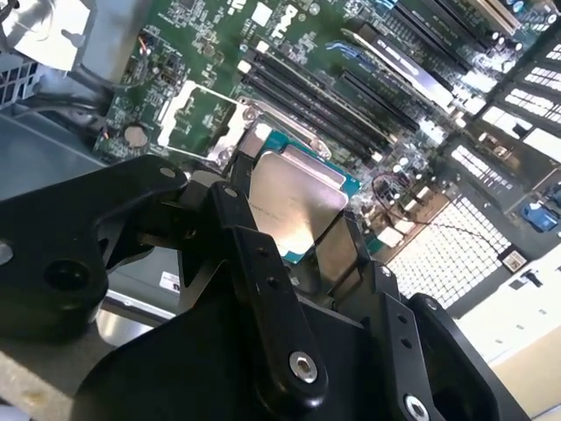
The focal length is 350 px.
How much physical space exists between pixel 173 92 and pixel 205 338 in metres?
0.275

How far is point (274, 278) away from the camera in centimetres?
8.0

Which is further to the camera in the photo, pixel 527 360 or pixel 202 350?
pixel 527 360

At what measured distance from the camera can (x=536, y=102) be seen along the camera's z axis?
272mm

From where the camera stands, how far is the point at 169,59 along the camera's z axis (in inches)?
11.13

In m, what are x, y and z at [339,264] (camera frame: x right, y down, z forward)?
(0.023, 0.021, 0.136)

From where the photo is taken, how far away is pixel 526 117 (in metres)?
0.275

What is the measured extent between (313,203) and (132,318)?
0.533 ft

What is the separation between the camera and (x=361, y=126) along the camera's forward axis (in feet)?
1.038

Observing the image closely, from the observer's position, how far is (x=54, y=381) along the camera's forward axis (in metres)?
0.053

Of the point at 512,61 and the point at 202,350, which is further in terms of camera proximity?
the point at 512,61

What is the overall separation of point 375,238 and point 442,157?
0.353 feet

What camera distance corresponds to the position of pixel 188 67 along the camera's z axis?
291 mm

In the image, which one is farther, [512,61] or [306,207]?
[512,61]

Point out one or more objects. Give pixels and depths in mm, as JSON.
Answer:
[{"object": "chip", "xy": [294, 206], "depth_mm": 145}]

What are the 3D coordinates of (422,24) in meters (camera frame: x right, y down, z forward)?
(0.115, -0.151, 0.278)

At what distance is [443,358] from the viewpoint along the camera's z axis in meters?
0.098

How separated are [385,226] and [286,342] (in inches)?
12.16
